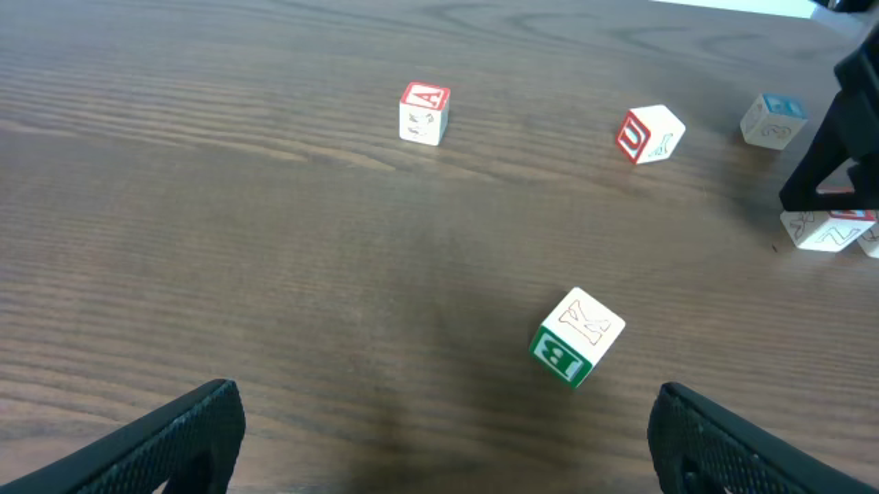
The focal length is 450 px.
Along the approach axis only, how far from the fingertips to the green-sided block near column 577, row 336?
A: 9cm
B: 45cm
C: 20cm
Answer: A: 9cm
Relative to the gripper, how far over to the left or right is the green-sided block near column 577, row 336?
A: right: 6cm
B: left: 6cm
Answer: A: right: 6cm
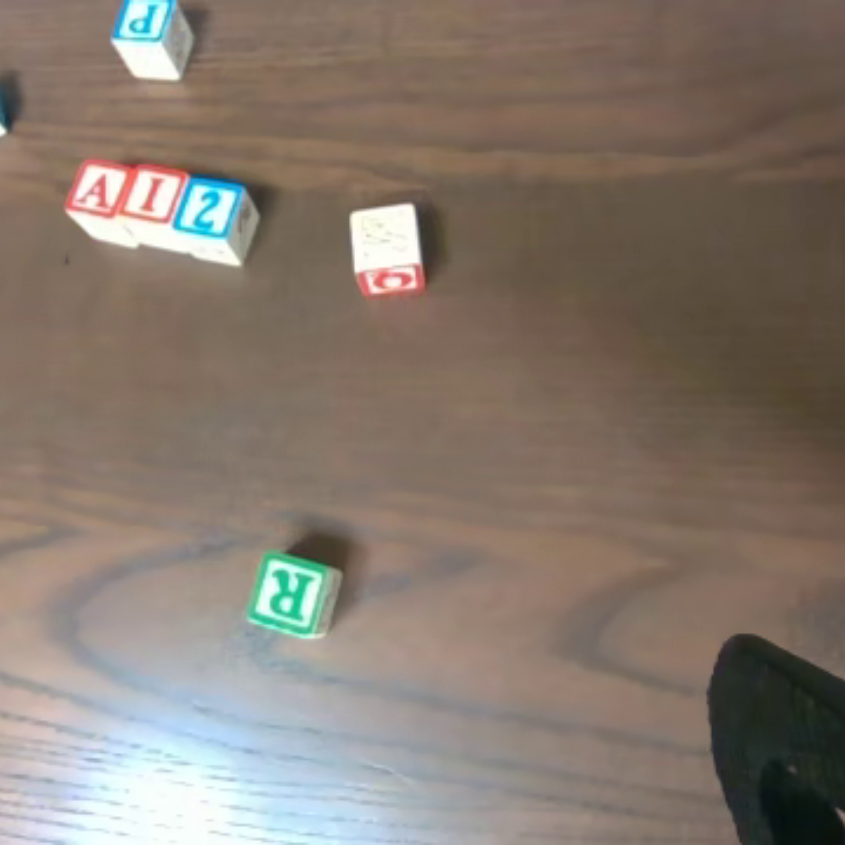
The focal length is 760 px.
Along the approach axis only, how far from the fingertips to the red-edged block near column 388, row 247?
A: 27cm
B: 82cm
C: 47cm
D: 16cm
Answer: A: 27cm
